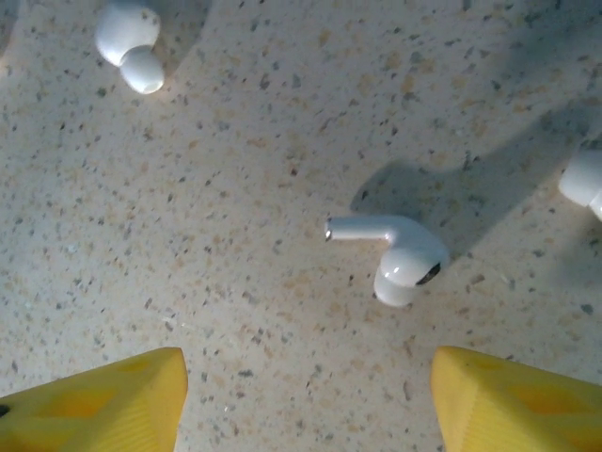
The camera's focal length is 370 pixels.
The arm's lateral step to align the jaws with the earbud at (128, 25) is 2.0 inches left.
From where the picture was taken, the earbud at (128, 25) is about 4.1 inches away.
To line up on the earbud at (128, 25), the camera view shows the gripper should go up.
